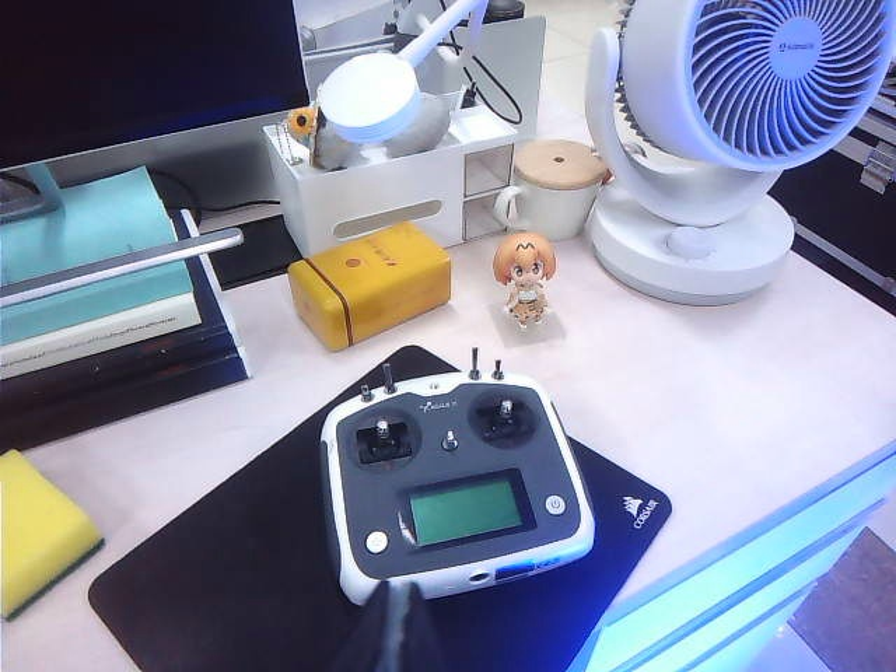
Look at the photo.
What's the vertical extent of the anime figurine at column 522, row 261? 0.095 meters.
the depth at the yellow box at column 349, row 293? 0.564 meters.
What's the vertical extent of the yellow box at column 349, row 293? 0.060 meters.
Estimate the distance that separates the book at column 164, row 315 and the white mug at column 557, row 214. 0.409 meters.
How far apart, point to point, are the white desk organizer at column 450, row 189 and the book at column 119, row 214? 0.313 meters.
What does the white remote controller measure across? 0.171 meters.
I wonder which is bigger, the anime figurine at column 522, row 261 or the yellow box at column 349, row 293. The yellow box.
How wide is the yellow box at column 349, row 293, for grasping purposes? 0.092 meters.
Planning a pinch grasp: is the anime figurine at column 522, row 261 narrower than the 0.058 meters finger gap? Yes.
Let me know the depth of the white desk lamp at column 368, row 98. 0.397 meters.
